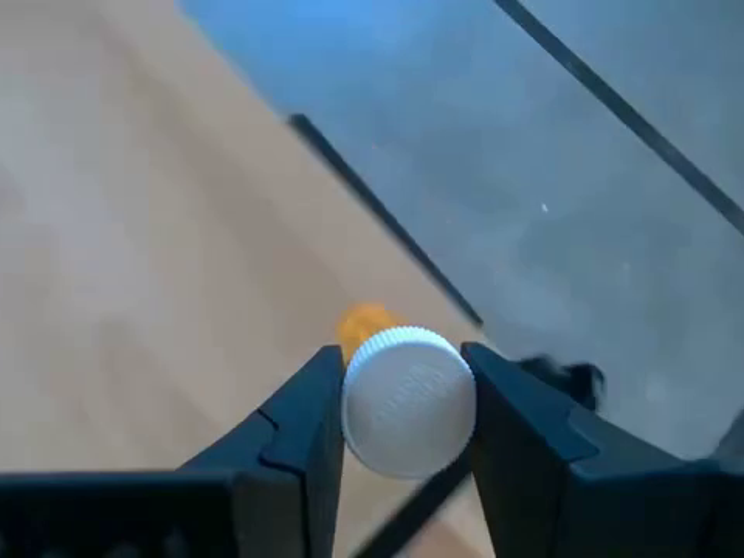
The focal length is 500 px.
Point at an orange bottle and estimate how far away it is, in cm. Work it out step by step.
Pixel: (405, 397)
Endpoints: (403, 325), (412, 480)
Apparent span = √((412 - 403)² + (480 - 325)²) = 155 px
True span ≈ 2.8 cm
Depth = focal length · true span / apparent span = 500 · 2.8 / 155 = 9.0 cm
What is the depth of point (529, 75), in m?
1.531
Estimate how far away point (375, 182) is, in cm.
132.5
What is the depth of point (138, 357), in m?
0.209
